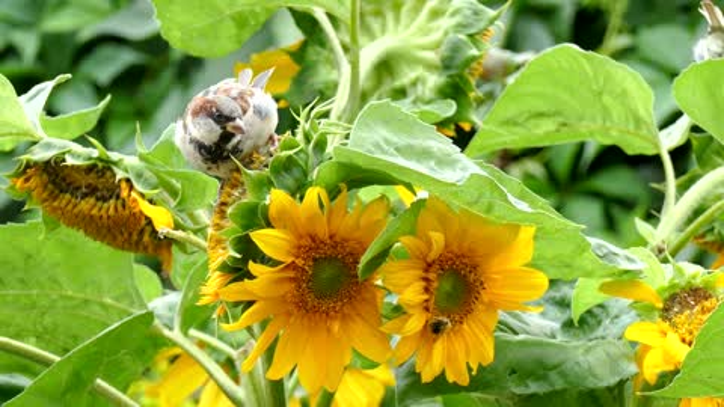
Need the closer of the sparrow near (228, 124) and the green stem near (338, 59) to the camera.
Between the sparrow near (228, 124) and the green stem near (338, 59), the lens is nearest to the sparrow.
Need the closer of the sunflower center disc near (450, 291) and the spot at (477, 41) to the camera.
Between the sunflower center disc near (450, 291) and the spot at (477, 41), the lens is nearest to the sunflower center disc near (450, 291).
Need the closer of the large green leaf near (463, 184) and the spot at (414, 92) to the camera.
Between the large green leaf near (463, 184) and the spot at (414, 92), the lens is nearest to the large green leaf near (463, 184).
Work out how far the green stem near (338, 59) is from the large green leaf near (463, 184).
The straight-line distance between the green stem near (338, 59) and the large green leaf near (463, 184) is 31cm.
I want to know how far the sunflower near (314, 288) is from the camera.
The sunflower near (314, 288) lies at roughly 131cm from the camera.
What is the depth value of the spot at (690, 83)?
In this image, the depth of the spot at (690, 83) is roughly 141cm.
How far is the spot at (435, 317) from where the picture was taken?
The distance from the camera to the spot at (435, 317) comes out to 131cm.
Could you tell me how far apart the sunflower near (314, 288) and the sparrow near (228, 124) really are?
Going straight from the sunflower near (314, 288) to the sparrow near (228, 124) covers 11cm.
